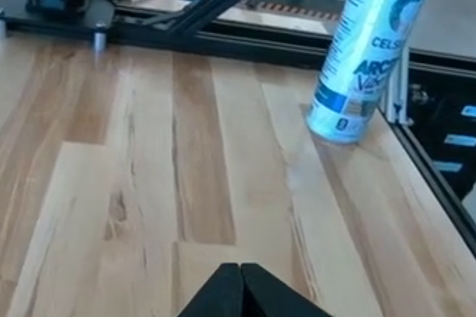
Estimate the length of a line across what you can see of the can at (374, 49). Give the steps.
Real size ≈ 5.6 cm
Edges: (334, 35), (397, 58)
Size in pixels = √((397 − 334)² + (58 − 35)²) = 67 px
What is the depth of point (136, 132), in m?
0.40
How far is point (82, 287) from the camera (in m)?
0.27
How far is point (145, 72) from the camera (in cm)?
48.9
